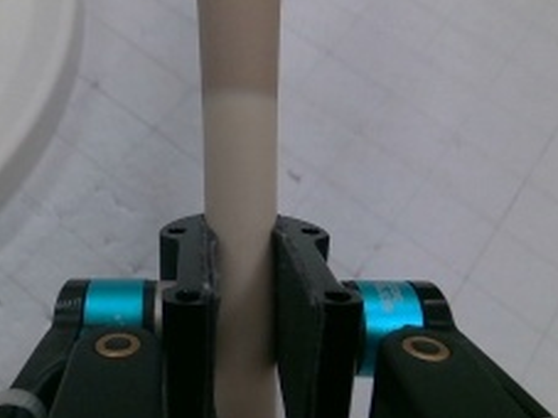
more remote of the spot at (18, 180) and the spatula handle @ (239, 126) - the spot at (18, 180)
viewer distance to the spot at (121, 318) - 7.9cm
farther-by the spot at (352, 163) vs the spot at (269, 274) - 6.5cm
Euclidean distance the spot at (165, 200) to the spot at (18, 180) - 4.1cm
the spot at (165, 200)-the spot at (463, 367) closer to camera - the spot at (463, 367)
